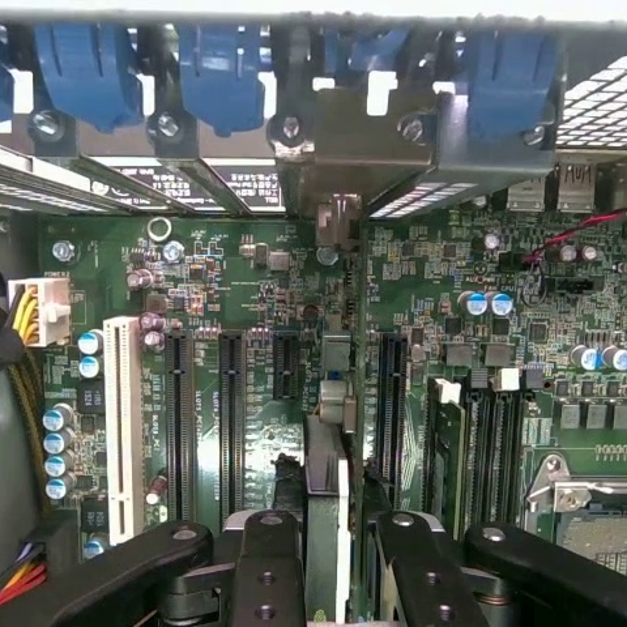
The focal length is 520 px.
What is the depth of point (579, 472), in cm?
20.7
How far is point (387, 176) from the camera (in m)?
0.10
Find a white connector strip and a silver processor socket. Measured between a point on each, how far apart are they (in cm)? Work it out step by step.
White connector strip: pixel (122, 431), depth ≈ 19.4 cm
Silver processor socket: pixel (618, 523), depth ≈ 20.7 cm
Difference in the image plane ≈ 20.1 cm
Depth difference = 20.7 - 19.4 = 1.3 cm
Distance = √(difference in the image plane² + depth difference²) = √(20.1² + 1.3²) = 20.1 cm
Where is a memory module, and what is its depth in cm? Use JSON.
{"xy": [444, 451], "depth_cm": 18.8}
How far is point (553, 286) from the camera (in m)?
0.19
